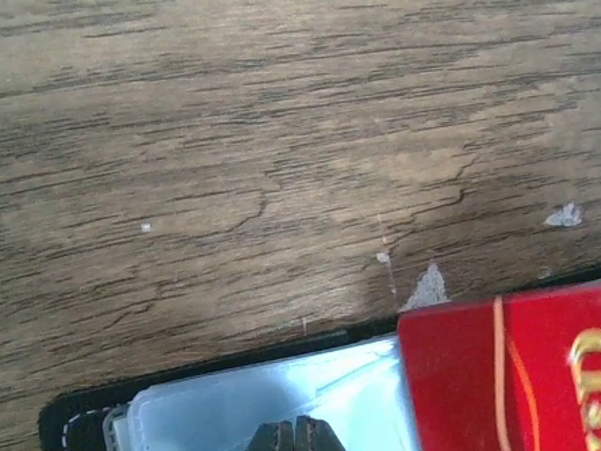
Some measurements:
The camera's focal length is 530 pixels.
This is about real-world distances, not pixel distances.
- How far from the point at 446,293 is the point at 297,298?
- 3.4 centimeters
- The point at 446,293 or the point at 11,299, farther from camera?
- The point at 446,293
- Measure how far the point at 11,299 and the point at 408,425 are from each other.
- 7.7 centimeters
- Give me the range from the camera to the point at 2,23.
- 9.2 centimeters
